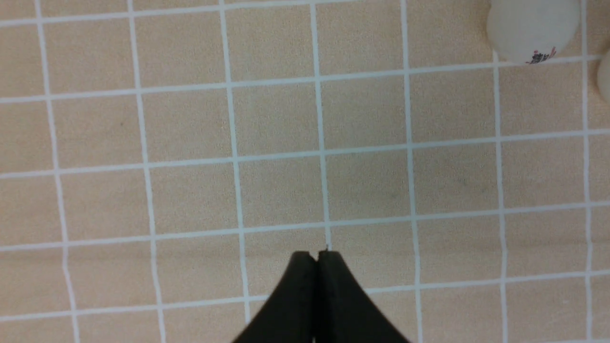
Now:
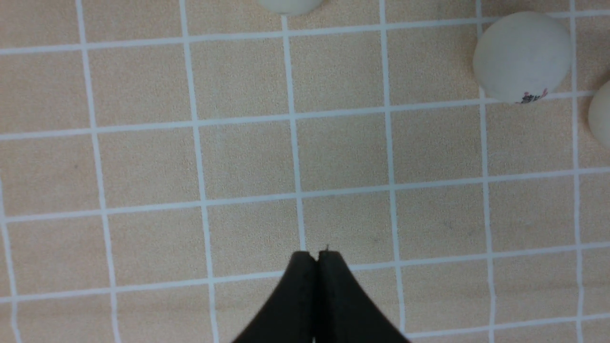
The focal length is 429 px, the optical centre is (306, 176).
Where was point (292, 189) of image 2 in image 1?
[316, 147]
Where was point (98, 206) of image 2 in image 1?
[141, 161]
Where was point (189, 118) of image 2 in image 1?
[224, 80]
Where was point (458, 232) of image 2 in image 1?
[471, 188]
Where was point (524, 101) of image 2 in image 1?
[534, 60]
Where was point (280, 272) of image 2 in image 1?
[305, 224]
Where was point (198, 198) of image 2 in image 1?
[230, 154]
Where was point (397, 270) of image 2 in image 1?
[413, 224]
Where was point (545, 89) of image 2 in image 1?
[554, 48]
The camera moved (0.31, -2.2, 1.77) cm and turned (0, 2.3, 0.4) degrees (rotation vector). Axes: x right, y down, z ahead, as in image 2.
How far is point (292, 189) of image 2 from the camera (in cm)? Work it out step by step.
Same point in image 1: (316, 147)
Lens distortion: small
Corrected for the turn = (316, 147) rotated by (0, -2.3, -0.4) degrees = (299, 147)
Disparity in y = 147 − 189 = -42 px
Pixels from centre = 147 − 176 = -29 px
Depth = (focal length × move down − pixels from centre × move ahead) / disparity = (429 × (-2.2) − (-29) × 1.77) / (-42) = (-943.8 − (-51.33)) / (-42) = -892.47 / (-42) = 21.2 cm
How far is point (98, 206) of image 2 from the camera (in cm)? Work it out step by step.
Same point in image 1: (141, 161)
Lens distortion: small
Corrected for the turn = (141, 161) rotated by (0, -2.3, -0.4) degrees = (121, 162)
Disparity in y = 162 − 206 = -44 px
Pixels from centre = 162 − 176 = -14 px
Depth = (focal length × move down − pixels from centre × move ahead) / disparity = (429 × (-2.2) − (-14) × 1.77) / (-44) = (-943.8 − (-24.78)) / (-44) = -919.02 / (-44) = 20.9 cm
